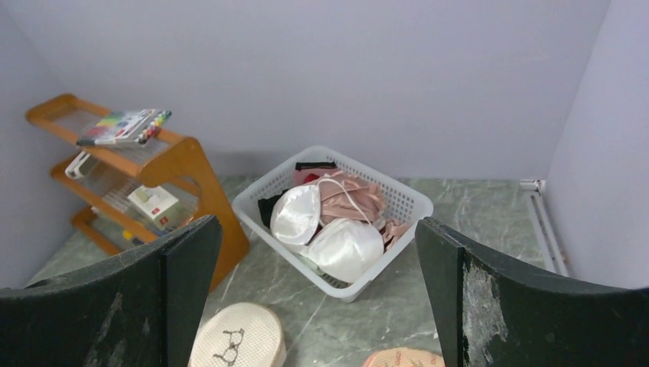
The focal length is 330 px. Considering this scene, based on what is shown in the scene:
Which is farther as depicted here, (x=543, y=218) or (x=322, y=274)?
(x=543, y=218)

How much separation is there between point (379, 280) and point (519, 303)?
588 millimetres

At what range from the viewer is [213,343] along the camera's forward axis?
543mm

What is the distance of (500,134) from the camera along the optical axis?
70.9 cm

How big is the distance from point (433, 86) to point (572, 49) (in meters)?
0.236

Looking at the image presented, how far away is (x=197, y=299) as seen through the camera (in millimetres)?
123

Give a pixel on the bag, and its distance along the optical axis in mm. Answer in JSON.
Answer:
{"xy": [237, 344], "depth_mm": 534}

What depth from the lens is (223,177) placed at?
95.7 cm

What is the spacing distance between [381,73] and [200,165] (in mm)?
392

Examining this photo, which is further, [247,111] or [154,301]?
[247,111]

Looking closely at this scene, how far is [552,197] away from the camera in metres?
0.715

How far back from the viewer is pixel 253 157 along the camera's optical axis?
2.989 feet

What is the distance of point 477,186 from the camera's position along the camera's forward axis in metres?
0.770

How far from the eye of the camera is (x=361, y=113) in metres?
0.746

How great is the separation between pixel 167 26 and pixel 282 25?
259 millimetres

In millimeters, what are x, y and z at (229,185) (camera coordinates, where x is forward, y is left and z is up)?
(924, 280, -10)

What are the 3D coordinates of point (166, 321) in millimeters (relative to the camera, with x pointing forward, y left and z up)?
(100, 50, -42)

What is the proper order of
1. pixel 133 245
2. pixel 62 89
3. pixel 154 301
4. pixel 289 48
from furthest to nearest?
pixel 62 89 → pixel 133 245 → pixel 289 48 → pixel 154 301
